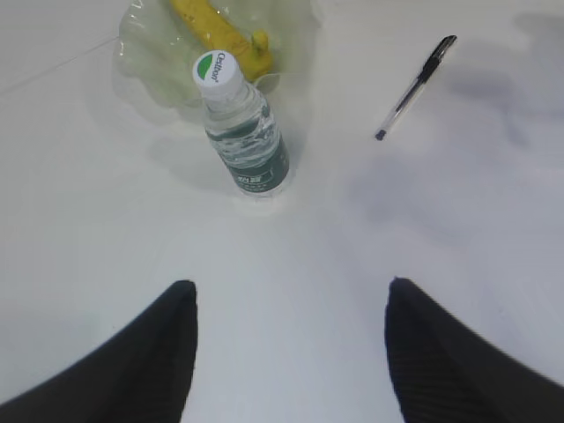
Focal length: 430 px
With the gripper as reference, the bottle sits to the left.
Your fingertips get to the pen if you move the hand 0.160 m to the right, 0.040 m up and 0.397 m forward.
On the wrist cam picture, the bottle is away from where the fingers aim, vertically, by 0.003 m up.
